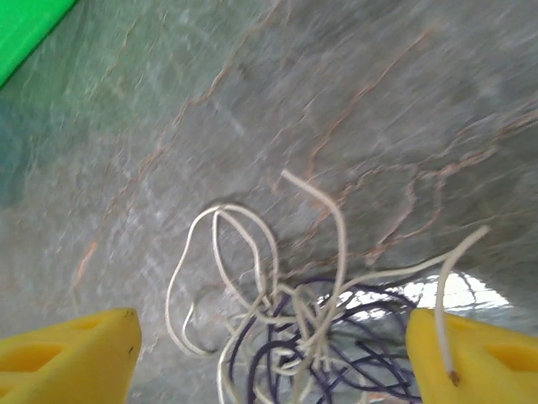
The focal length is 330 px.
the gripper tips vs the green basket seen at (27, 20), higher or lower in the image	lower
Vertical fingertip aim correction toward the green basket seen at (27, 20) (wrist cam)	up
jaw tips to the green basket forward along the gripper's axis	122 mm
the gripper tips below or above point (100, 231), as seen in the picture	below
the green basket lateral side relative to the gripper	left
